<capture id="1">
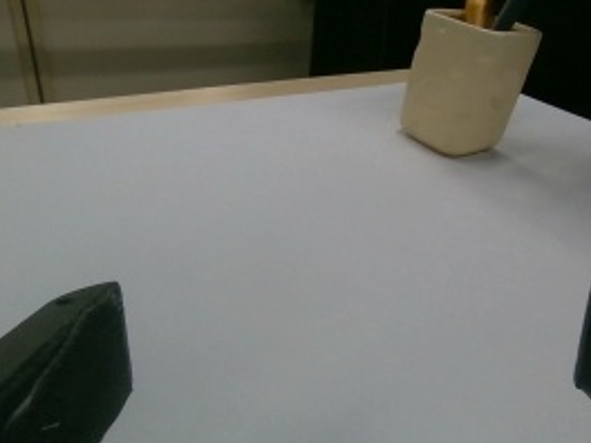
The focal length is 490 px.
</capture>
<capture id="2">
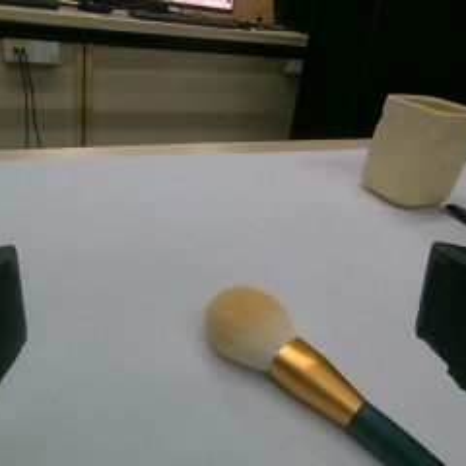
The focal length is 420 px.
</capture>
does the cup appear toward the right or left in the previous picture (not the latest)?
Right
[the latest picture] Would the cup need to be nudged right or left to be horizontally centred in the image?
Left
